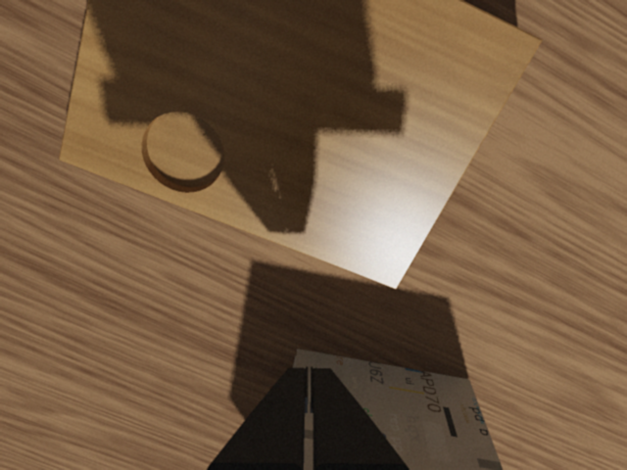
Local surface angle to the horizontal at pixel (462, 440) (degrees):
90
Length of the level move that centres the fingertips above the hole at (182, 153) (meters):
0.07
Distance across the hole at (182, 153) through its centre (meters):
0.03
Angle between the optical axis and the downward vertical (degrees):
26
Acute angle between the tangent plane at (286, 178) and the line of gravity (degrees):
90
